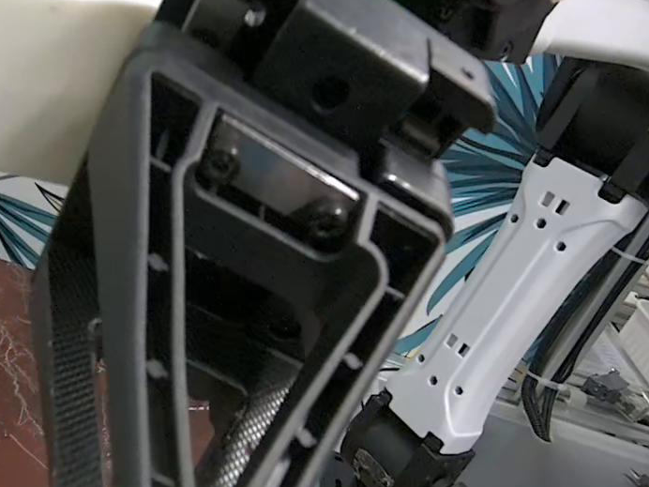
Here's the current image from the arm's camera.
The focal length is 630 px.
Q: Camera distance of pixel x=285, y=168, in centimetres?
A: It's 10.8 cm away.
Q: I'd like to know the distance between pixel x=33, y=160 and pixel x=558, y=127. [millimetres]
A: Approximately 382 mm.
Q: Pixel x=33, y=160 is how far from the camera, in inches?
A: I'd estimate 5.0 in.
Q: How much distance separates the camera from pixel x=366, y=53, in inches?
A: It's roughly 4.5 in from the lens.
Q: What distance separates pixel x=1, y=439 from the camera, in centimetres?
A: About 49.5 cm from the camera.
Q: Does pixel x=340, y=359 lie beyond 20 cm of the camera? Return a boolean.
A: False
